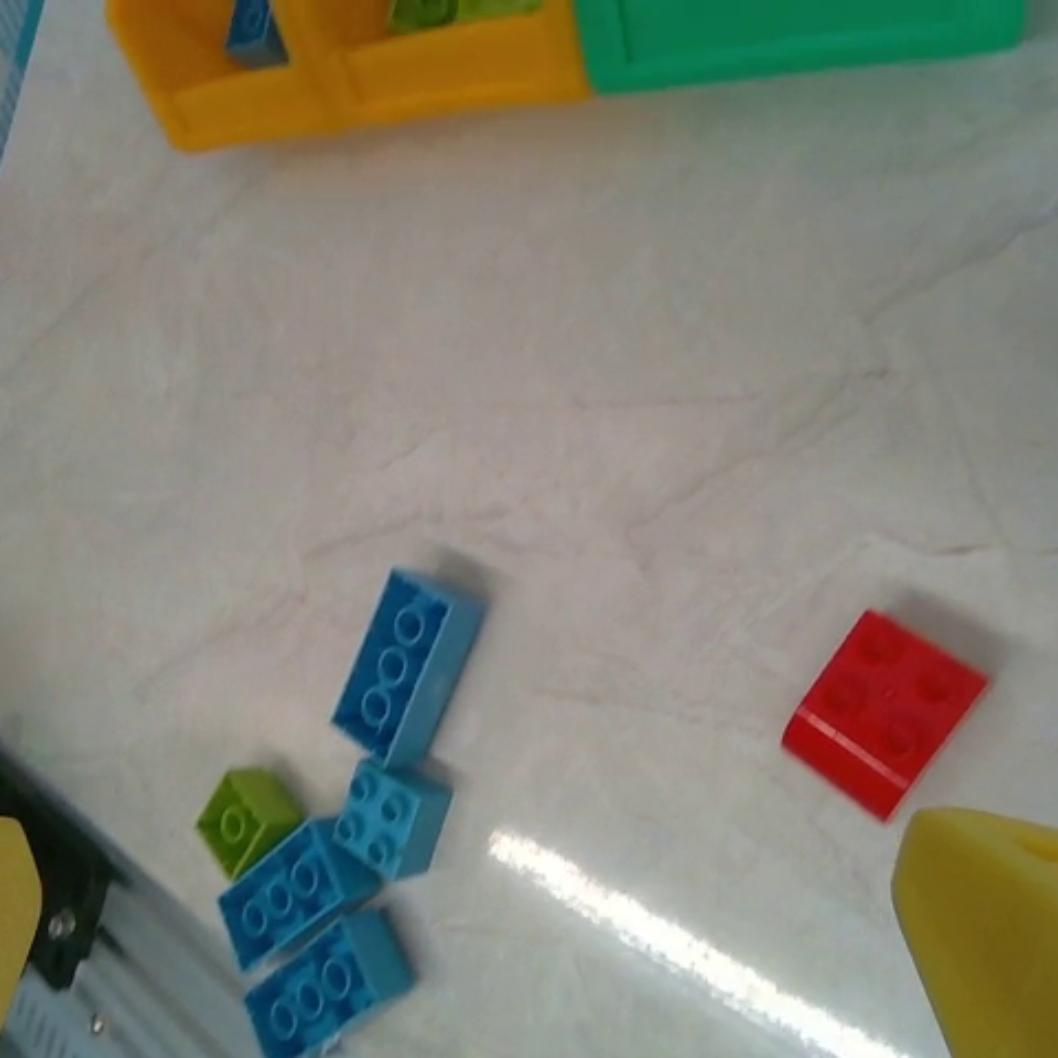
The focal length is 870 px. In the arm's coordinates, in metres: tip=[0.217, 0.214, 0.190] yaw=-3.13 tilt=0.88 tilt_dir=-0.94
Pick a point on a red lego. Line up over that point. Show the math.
Red lego: at (891, 695)
Spot straight below the gripper: (829, 780)
Offset right in the image ≈ 0.018 m
Offset up in the image ≈ 0.021 m
Image right, in the arm's axes = (cos(yaw), sin(yaw)) = (cos(-3.13), sin(-3.13)) = (-1.000, -0.012)
Image up, in the arm's axes = (-sin(yaw), cos(yaw)) = (0.012, -1.000)
Move = offset right * image right + offset up * image up = 0.018 * (-1.000, -0.012) + 0.021 * (0.012, -1.000) = (-0.018, -0.021) m
New position = tip + move = (0.217, 0.214) + (-0.018, -0.021) = (0.199, 0.193) m
Distance to move = sqrt((-0.018)^2 + (-0.021)^2) = 0.028 m
Lined up before moving (within 0.02 m)? 0.028 >= 0.02, so no
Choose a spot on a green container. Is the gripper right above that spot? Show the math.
Green container: at (638, 42)
Spot straight below the gripper: (829, 780)
Offset right in the image ≈ -0.025 m
Offset up in the image ≈ 0.217 m
Image right, in the arm's axes = (cos(yaw), sin(yaw)) = (cos(-3.13), sin(-3.13)) = (-1.000, -0.012)
Image up, in the arm's axes = (-sin(yaw), cos(yaw)) = (0.012, -1.000)
Move = offset right * image right + offset up * image up = -0.025 * (-1.000, -0.012) + 0.217 * (0.012, -1.000) = (0.028, -0.217) m
New position = tip + move = (0.217, 0.214) + (0.028, -0.217) = (0.245, -0.003) m
Distance to move = sqrt(0.028^2 + (-0.217)^2) = 0.219 m
Lined up (within 0.02 m)? 0.219 >= 0.02, so no
